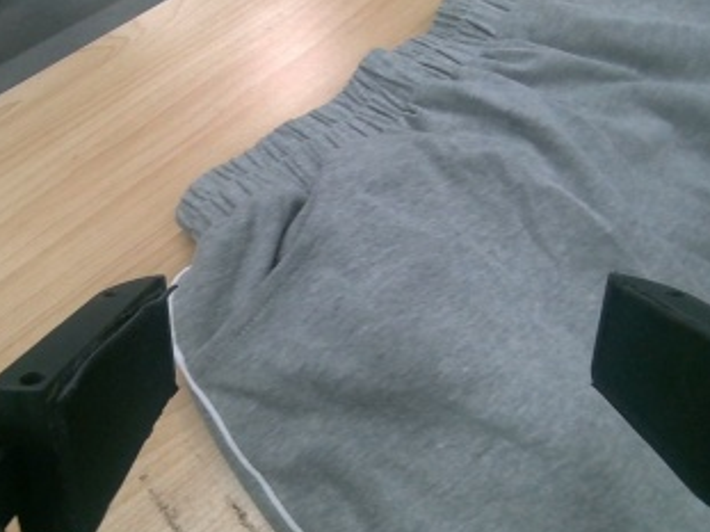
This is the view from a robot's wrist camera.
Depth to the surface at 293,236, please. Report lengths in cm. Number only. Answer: 20.4
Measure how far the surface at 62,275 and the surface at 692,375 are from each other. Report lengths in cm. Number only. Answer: 24.8
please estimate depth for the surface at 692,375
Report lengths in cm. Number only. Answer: 7.7
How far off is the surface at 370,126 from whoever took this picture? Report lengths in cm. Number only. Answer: 25.0
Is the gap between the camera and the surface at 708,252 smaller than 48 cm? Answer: Yes
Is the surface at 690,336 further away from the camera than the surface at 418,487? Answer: No
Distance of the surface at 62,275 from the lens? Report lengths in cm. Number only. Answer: 23.2
